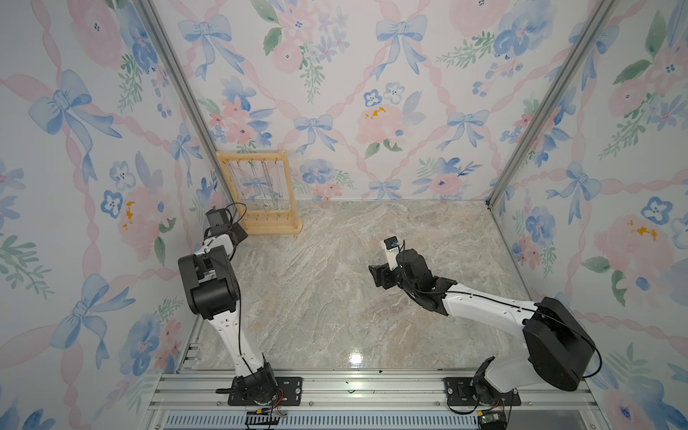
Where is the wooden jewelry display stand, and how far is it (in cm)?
(283, 222), 112.8 cm
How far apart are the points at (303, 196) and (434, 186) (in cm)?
60.1
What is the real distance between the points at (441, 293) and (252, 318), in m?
0.620
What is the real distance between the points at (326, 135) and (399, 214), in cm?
45.9
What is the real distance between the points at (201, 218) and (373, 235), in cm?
66.9
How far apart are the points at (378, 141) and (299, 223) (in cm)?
46.4
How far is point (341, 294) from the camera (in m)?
0.952
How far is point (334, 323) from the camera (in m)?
0.887
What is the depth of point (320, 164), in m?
1.116
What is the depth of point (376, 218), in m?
1.178
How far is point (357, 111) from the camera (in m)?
0.944
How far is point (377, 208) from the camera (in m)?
1.215
